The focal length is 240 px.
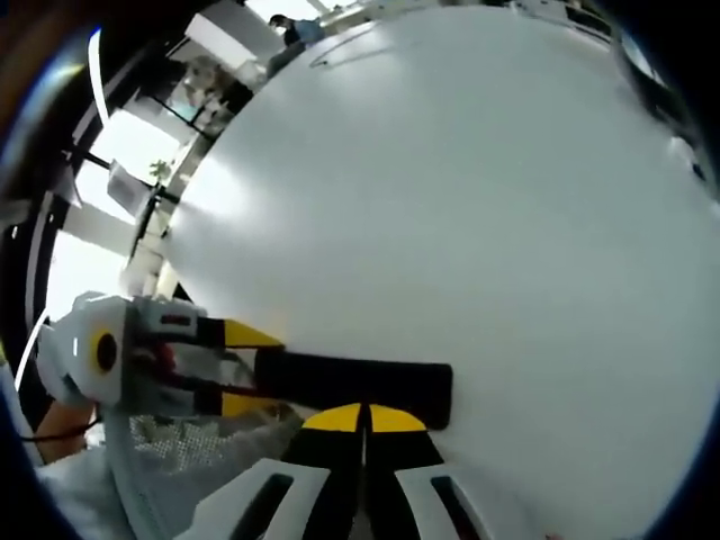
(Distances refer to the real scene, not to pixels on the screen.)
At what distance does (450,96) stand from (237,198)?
332mm

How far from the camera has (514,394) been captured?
0.104m

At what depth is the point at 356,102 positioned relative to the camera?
252 millimetres

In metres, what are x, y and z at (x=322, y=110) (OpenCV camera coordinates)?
(-0.062, -0.275, 0.287)

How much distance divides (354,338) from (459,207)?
11.7 centimetres

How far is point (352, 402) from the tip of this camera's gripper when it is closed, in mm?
22

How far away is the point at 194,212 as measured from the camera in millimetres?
451

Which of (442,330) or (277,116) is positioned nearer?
(442,330)

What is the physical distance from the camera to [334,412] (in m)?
0.094

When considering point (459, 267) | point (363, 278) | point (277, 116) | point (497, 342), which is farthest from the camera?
point (277, 116)

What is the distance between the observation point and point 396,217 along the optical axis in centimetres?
17.2

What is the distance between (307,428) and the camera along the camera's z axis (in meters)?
0.080

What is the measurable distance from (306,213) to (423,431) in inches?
8.27

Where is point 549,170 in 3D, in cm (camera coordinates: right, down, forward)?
(13.9, -8.8, 11.9)

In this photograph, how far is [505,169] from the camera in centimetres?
13.7

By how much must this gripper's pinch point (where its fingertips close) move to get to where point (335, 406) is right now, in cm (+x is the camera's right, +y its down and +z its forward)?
(-2.8, 1.9, 0.8)

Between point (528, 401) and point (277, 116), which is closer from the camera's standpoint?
point (528, 401)

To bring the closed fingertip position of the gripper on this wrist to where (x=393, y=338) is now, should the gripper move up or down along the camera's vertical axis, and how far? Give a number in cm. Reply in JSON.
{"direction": "up", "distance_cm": 2.4}

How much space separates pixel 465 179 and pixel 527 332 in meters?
0.116

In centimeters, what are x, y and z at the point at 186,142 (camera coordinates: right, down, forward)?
(-201.8, -168.2, 175.8)

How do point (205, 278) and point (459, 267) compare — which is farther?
point (205, 278)

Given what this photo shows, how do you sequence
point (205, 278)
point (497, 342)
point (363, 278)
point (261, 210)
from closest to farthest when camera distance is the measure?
point (497, 342), point (363, 278), point (261, 210), point (205, 278)

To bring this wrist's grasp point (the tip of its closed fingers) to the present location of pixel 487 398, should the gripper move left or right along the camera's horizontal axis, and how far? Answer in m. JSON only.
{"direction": "right", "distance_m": 0.059}

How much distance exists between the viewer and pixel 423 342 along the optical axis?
139 millimetres

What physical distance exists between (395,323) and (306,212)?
14.5 cm

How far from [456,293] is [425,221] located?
0.057 metres

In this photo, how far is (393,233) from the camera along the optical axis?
0.169m
